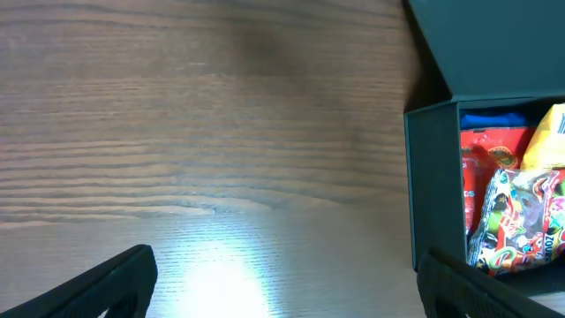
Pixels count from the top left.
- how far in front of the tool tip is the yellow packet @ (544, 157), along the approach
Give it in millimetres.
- About 174 millimetres.
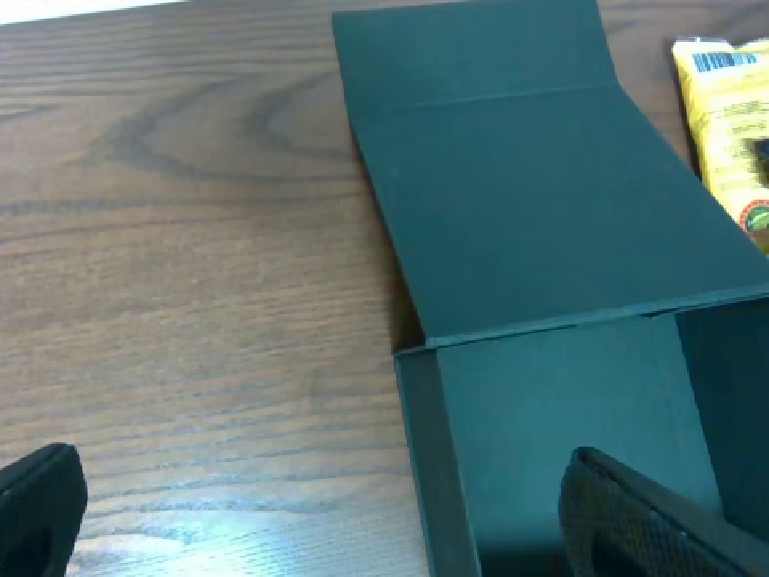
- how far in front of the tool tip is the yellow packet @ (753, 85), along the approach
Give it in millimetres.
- About 310 millimetres.
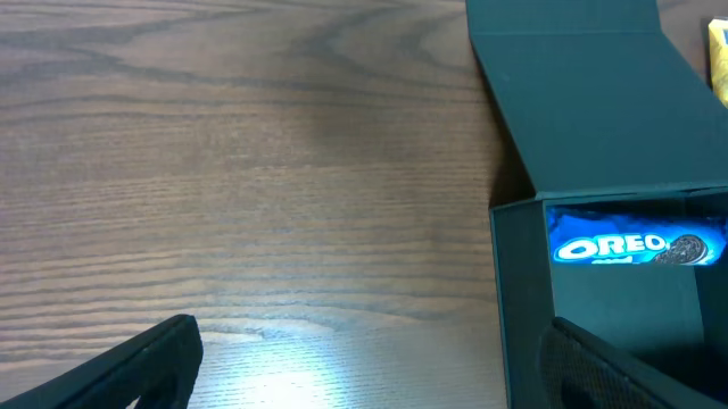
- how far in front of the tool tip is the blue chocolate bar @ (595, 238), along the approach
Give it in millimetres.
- About 183 millimetres.
